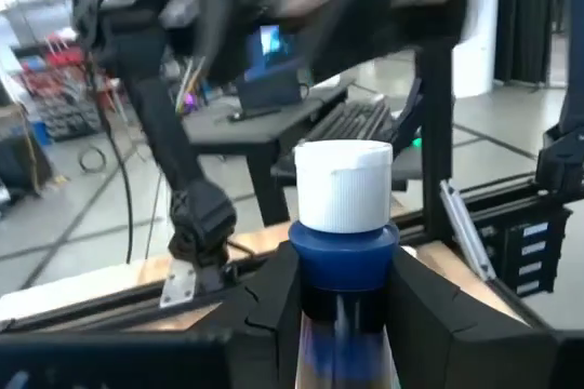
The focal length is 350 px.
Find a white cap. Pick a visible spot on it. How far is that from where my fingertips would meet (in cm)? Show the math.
Where the fingertips would meet: at (340, 259), depth ≈ 11.0 cm
White cap: at (342, 166), depth ≈ 8.8 cm
Forward = object depth - fingertip depth = 8.8 - 11.0 = -2.2 cm
Right of the fingertips ≈ -0.2 cm
Down from the fingertips ≈ -2.7 cm
Total distance = √(forward² + right² + down²) = √((-2.2)² + (-0.2)² + (-2.7)²) = 3.5 cm
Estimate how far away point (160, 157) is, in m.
0.453
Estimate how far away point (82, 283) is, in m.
0.617
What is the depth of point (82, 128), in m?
5.284
